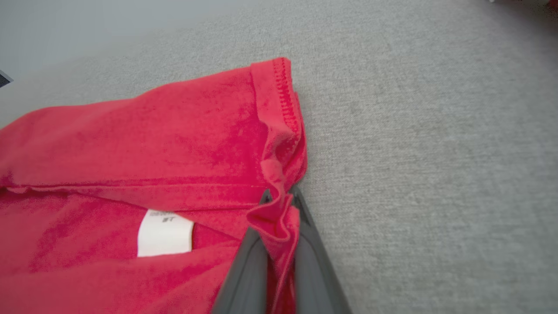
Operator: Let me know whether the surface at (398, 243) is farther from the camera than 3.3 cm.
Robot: yes
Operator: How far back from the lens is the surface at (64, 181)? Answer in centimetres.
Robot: 11.2 cm
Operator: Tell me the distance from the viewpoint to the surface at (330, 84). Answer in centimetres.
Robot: 12.9 cm
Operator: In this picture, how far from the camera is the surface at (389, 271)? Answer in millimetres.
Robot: 76 mm
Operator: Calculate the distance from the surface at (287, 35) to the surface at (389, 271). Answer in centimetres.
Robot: 18.3 cm
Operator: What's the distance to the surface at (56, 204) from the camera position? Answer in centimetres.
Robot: 11.6 cm
